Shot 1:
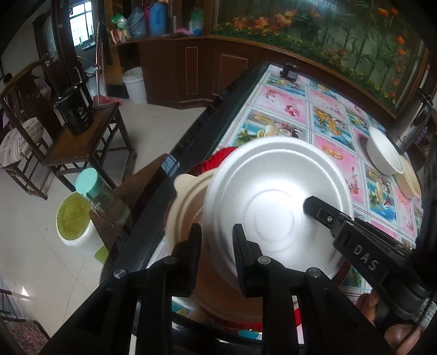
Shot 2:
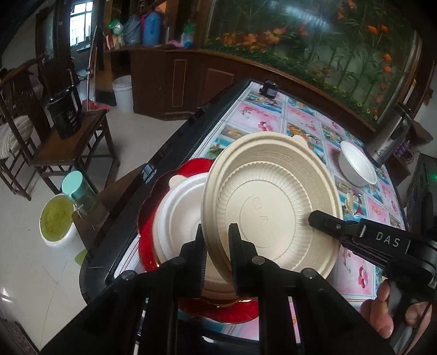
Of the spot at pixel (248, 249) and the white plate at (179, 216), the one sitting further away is the white plate at (179, 216).
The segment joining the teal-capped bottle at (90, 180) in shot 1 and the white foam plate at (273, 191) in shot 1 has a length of 329 millimeters.
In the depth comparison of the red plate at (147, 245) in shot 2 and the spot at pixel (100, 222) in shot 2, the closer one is the red plate at (147, 245) in shot 2.
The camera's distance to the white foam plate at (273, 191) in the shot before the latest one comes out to 148 millimeters.
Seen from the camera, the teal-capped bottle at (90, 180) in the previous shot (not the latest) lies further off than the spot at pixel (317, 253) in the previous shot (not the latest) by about 147 millimeters.
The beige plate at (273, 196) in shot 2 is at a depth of 168 millimeters.
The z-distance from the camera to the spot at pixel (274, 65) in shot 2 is 1003 millimeters.
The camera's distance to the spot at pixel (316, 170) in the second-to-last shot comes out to 131 millimeters.
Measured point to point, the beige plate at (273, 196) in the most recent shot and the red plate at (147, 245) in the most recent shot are 137 millimeters apart.
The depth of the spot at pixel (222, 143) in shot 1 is 255 millimeters.
